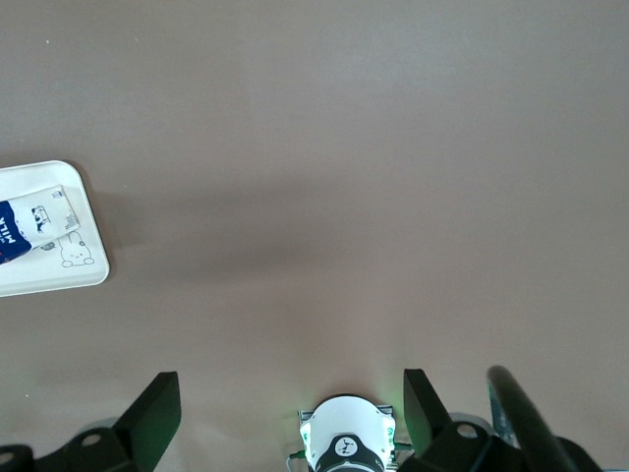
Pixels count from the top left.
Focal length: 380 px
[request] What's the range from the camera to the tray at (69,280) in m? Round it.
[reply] 0.68m.
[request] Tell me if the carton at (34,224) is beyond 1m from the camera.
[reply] No.
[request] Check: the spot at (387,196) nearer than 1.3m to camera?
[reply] Yes.
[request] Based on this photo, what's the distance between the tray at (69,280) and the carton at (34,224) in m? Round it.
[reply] 0.16m.
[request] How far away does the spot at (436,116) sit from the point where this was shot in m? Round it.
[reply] 0.58m.
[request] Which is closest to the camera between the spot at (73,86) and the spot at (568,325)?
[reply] The spot at (73,86).
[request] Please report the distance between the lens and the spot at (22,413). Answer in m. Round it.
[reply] 0.78m.
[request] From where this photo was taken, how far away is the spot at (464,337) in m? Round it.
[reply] 0.69m.
